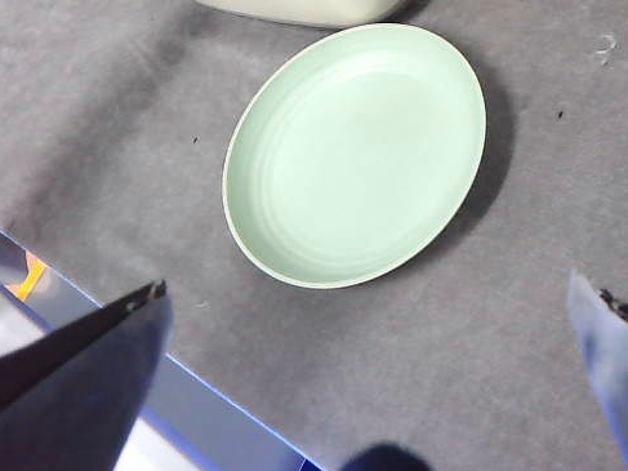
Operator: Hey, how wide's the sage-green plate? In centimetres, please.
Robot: 19.7 centimeters
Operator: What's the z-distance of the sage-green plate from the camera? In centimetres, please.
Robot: 41.5 centimeters
